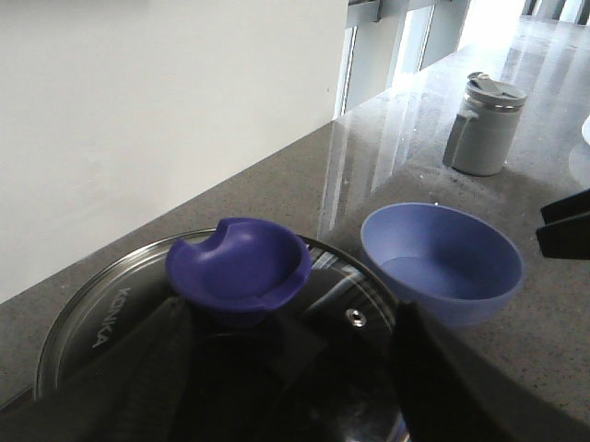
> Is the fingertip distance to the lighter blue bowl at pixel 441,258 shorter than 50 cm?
Yes
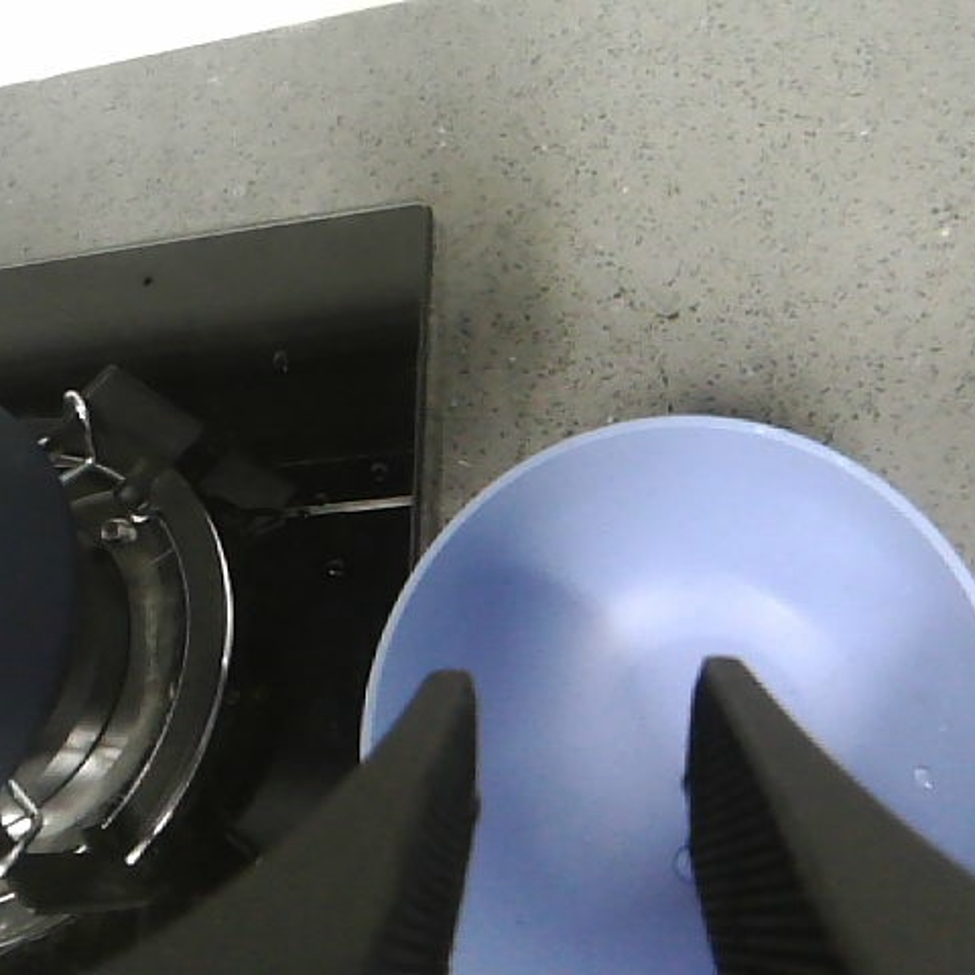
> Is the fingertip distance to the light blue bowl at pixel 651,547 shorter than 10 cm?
No
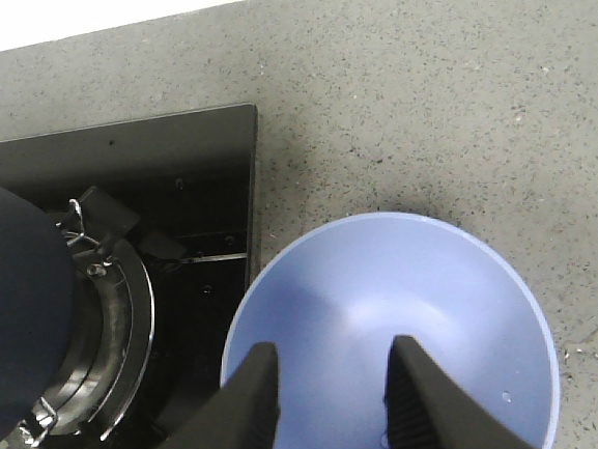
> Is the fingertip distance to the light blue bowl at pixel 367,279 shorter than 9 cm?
No
